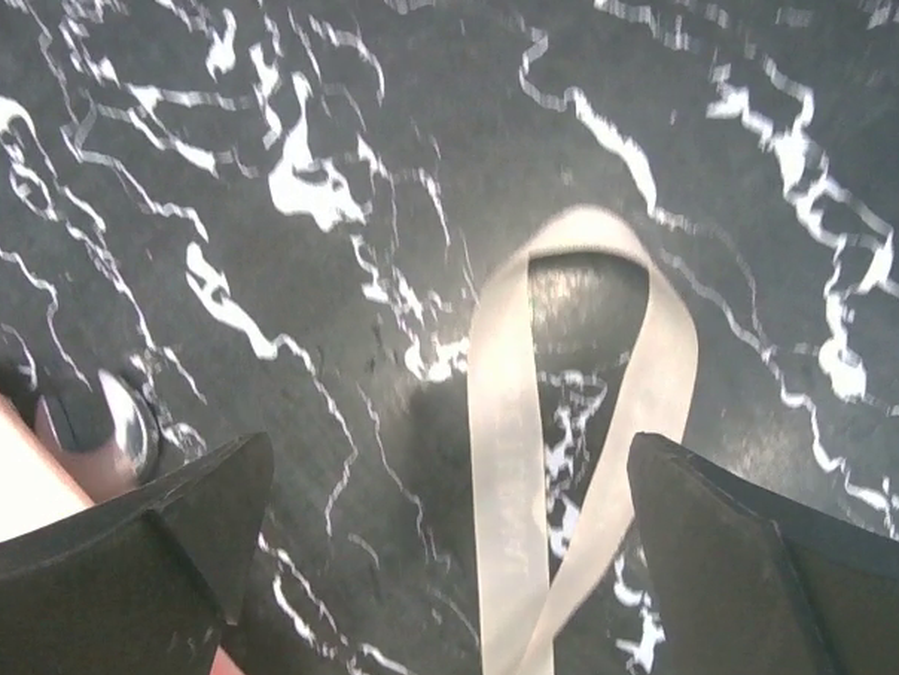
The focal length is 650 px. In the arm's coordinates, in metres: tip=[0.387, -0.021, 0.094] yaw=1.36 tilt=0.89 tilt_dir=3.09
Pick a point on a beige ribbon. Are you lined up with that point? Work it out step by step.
Beige ribbon: at (524, 610)
Spot straight below the gripper: (492, 419)
Offset right in the picture ≈ 0.012 m
Offset up in the picture ≈ -0.068 m
Picture right, in the arm's axes = (cos(yaw), sin(yaw)) = (cos(1.36), sin(1.36)) = (0.209, 0.978)
Picture up, in the arm's axes = (-sin(yaw), cos(yaw)) = (-0.978, 0.209)
Move = offset right × picture right + offset up × picture up = 0.012 × (0.209, 0.978) + (-0.068) × (-0.978, 0.209) = (0.069, -0.002) m
Goal = tip + move = (0.387, -0.021) + (0.069, -0.002) = (0.456, -0.023) m
Distance to move = √(0.069² + (-0.002)²) = 0.069 m
Lined up (within 0.02 m)? 0.069 ≥ 0.02, so no
